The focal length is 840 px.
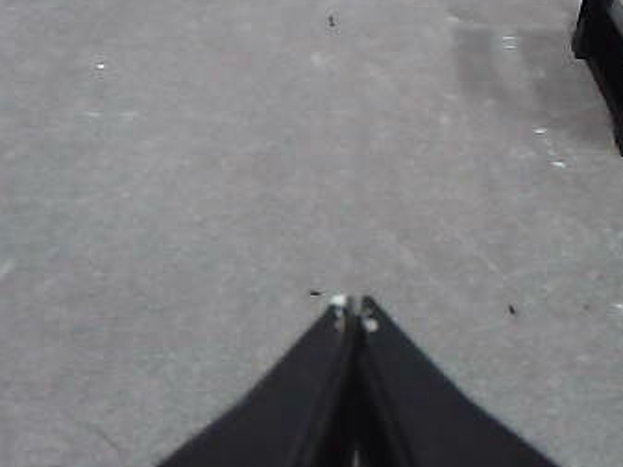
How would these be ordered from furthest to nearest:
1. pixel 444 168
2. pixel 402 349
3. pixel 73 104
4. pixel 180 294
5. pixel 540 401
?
pixel 73 104
pixel 444 168
pixel 180 294
pixel 540 401
pixel 402 349

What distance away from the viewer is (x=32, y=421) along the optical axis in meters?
0.27

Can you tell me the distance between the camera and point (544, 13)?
52.0 centimetres

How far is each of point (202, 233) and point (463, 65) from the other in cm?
20.1

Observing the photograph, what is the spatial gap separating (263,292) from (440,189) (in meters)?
0.10

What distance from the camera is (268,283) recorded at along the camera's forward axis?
1.035ft

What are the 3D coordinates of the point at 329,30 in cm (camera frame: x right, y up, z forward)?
(1.1, 12.0, 48.7)

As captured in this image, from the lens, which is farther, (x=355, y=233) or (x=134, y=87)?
(x=134, y=87)

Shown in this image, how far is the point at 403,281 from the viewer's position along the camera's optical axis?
12.55 inches

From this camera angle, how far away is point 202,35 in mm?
476

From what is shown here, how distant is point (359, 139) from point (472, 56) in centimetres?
11.6

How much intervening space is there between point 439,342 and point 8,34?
31.2 centimetres

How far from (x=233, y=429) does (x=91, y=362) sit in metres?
0.20

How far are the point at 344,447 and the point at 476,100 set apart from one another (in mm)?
337

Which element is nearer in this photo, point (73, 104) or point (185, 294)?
point (185, 294)

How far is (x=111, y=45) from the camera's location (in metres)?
0.46

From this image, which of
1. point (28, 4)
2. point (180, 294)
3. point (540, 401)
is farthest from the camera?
point (28, 4)

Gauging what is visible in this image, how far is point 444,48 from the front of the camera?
1.561 ft

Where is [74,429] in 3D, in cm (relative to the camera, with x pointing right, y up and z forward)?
(-7.1, -5.8, 26.4)

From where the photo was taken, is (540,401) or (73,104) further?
(73,104)

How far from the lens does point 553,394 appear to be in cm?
27.8

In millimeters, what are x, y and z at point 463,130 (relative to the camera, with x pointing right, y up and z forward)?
(74, 51, 406)

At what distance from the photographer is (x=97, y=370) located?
11.10 inches
